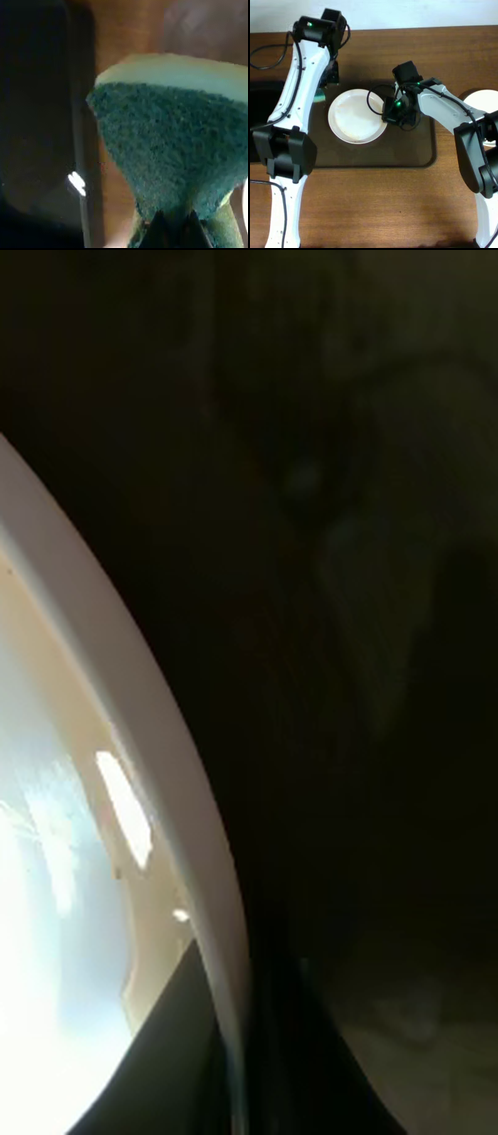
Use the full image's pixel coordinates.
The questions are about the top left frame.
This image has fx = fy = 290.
Which has the larger distance to the camera, the spot at (126, 225) or the spot at (179, 103)?
Answer: the spot at (126, 225)
What's the distance between the sponge at pixel (191, 131) and the spot at (13, 15)?
Answer: 24.4 centimeters
how far is it the spot at (42, 95) to the spot at (126, 225)
Answer: 15.0 centimeters
I need to know which of the spot at (13, 15) and the sponge at pixel (191, 131) is farther from the camera.
Answer: the spot at (13, 15)
What is the depth value of the spot at (42, 95)?
Answer: 28.4 centimeters
Depth estimate for the spot at (196, 155), please.
Answer: 7.9 centimeters
distance camera the spot at (123, 247)
Answer: 30.0 centimeters
